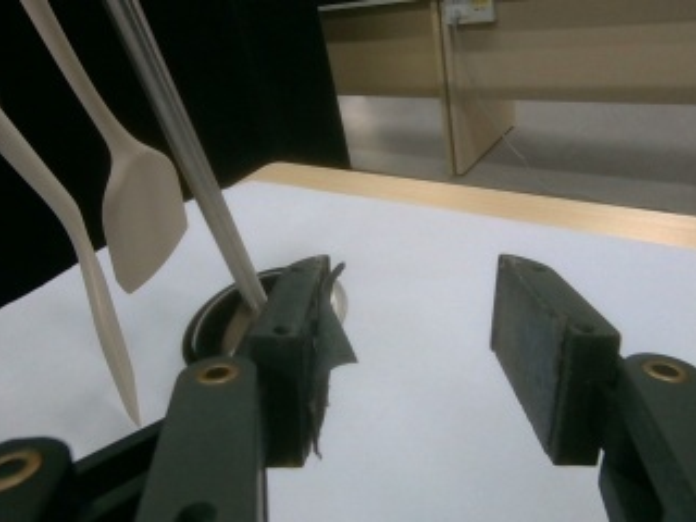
camera-to-spot at pixel x=214, y=299 distance - 0.43 meters
distance the spot at pixel x=325, y=70 to the spot at pixel x=412, y=40 - 0.47 meters
the spot at pixel x=270, y=72 camera distance - 1.30 meters
the spot at pixel x=370, y=135 distance to camera - 2.41 meters
the spot at pixel x=325, y=70 vs the spot at pixel x=270, y=270 farther - the spot at pixel x=325, y=70
the spot at pixel x=270, y=72 / the spot at pixel x=214, y=299 distance - 1.02 meters
the spot at pixel x=412, y=40 camera distance - 1.70 meters
